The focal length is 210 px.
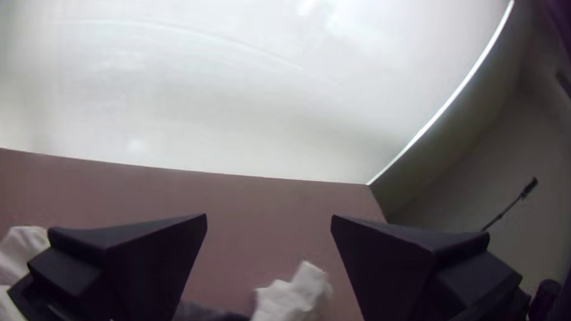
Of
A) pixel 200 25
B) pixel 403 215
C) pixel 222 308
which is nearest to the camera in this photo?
pixel 222 308

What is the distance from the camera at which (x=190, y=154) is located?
48.3 cm

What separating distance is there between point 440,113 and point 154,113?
1.014 meters

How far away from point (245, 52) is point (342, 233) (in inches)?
14.33

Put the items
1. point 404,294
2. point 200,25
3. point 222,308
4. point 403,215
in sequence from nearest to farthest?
point 404,294
point 222,308
point 200,25
point 403,215

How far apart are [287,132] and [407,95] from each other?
1.371 feet

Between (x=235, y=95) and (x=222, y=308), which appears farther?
(x=235, y=95)

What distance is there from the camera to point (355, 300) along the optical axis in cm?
35.1

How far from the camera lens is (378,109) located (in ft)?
1.963

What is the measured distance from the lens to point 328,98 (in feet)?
1.663

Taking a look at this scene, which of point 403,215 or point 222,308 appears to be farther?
point 403,215

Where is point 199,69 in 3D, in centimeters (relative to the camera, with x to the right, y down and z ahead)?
(-15.6, -17.0, 34.6)

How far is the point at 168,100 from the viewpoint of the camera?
364mm

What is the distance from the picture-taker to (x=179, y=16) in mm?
259

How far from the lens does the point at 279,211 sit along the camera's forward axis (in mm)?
422

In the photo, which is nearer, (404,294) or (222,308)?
(404,294)

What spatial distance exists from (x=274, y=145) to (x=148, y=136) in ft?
1.039

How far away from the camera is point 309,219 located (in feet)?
1.465

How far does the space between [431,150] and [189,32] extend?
1.348 meters

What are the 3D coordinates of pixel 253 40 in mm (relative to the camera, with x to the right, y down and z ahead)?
(-54, -220, 343)

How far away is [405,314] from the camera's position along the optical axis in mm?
47

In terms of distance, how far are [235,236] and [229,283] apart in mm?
84

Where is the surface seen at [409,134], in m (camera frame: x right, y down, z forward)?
(0.517, -0.109, 0.772)
